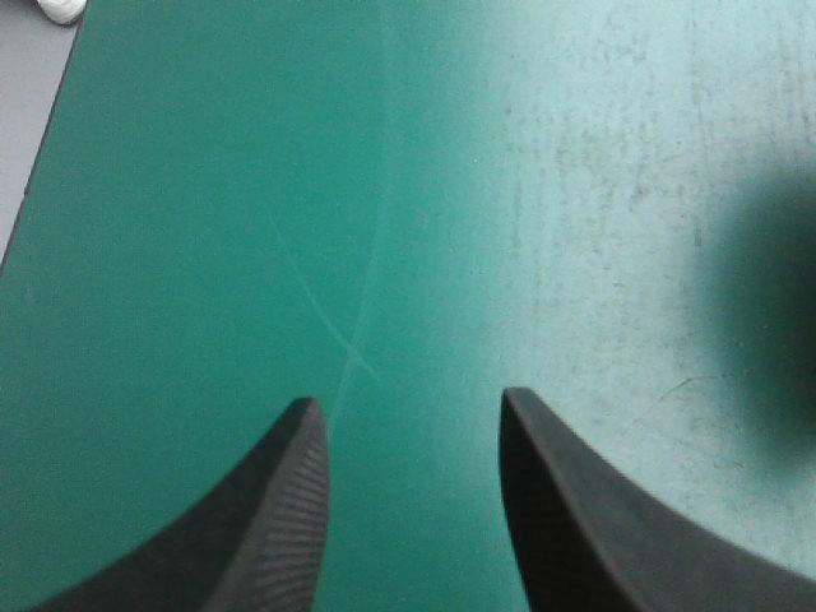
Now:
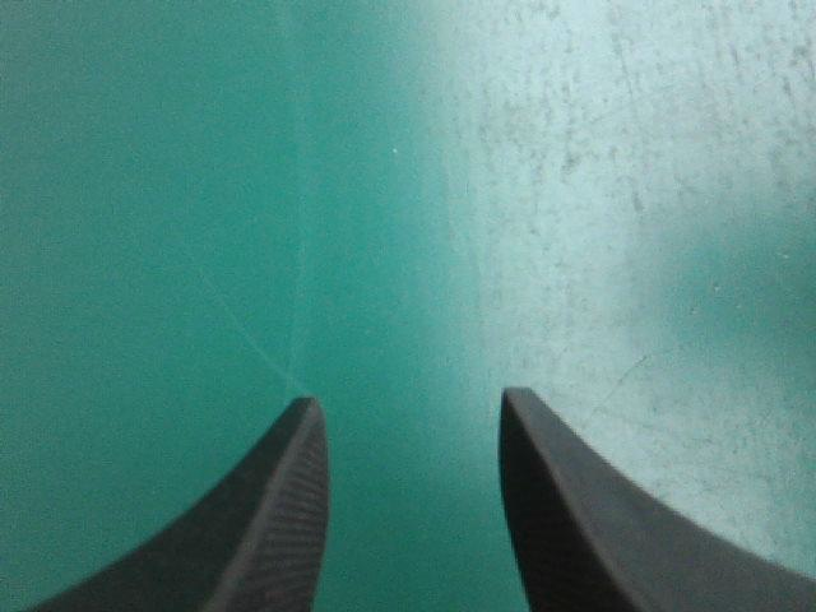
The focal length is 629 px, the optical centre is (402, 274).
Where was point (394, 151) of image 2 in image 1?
[475, 161]
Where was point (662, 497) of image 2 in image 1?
[689, 510]
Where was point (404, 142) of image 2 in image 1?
[486, 154]
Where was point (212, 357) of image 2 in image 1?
[285, 323]
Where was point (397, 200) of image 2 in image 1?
[472, 206]
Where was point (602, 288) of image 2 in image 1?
[655, 312]
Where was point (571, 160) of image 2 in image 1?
[640, 191]
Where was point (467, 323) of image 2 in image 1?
[524, 325]
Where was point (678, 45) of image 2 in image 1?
[753, 101]
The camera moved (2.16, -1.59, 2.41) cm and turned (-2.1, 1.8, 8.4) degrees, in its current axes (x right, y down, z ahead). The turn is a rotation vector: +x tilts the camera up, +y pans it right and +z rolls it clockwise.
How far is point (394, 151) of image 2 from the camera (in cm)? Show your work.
In image 1: (475, 161)
Lens distortion: small
With the camera's turn undone = (475, 161) rotated by (2.1, -1.8, -8.4) degrees = (437, 129)
Shift in x = 437 - 394 = 43 px
Pixels from centre = 437 - 402 = 35 px
Depth = (focal length × move right - pixels from centre × move ahead) / shift = (629 × 2.16 - 35 × 2.41) / 43 = (1358.64 - 84.35) / 43 = 1274.29 / 43 = 29.6 cm
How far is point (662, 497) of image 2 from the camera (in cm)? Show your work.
In image 1: (689, 510)
Lens distortion: small
With the camera's turn undone = (689, 510) rotated by (2.1, -1.8, -8.4) degrees = (691, 439)
Shift in y = 439 - 497 = -58 px
Pixels from centre = 439 - 274 = 165 px
Depth = (focal length × move down - pixels from centre × move ahead) / shift = (629 × (-1.59) - 165 × 2.41) / (-58) = (-1000.11 - 397.65) / (-58) = -1397.76 / (-58) = 24.1 cm
